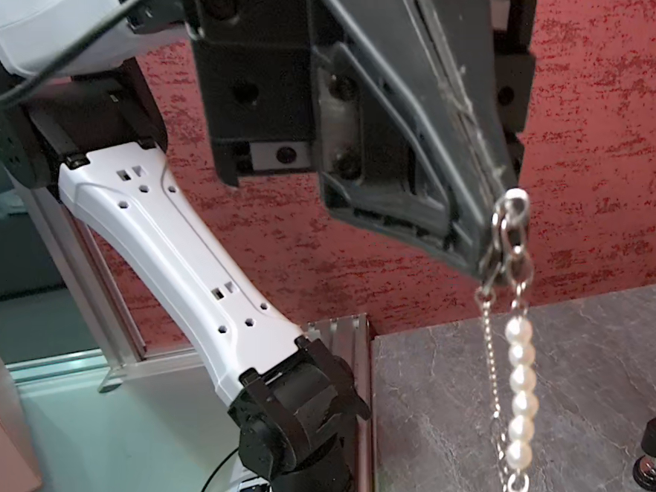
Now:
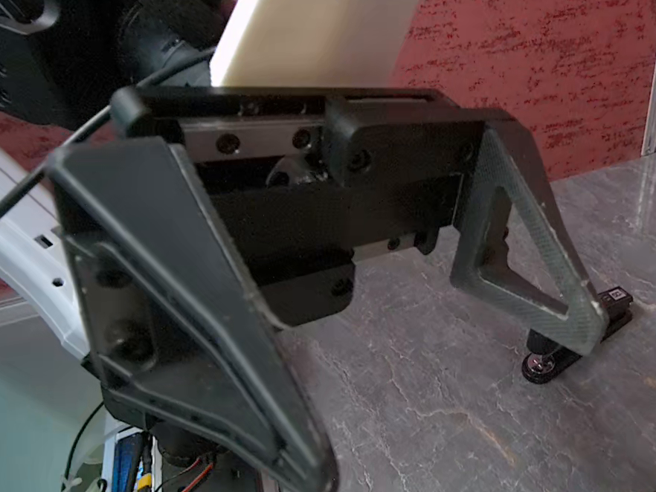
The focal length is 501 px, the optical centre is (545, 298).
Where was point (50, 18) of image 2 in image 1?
moved
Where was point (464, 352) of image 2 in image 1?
[571, 446]
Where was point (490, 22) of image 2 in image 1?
[617, 129]
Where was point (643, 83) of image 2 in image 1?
out of view
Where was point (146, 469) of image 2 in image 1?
out of view
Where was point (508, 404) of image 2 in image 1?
out of view
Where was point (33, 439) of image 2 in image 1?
[173, 478]
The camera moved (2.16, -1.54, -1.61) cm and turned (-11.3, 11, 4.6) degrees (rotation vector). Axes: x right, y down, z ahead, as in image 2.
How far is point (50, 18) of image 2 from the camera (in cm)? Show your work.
In image 1: it moved, so can't triangulate
Depth ≈ 17.6 cm
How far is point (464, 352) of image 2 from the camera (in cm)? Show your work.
In image 1: (571, 446)
Lens distortion: small, but non-square pixels can throw off triangulation
Depth ≈ 55.3 cm
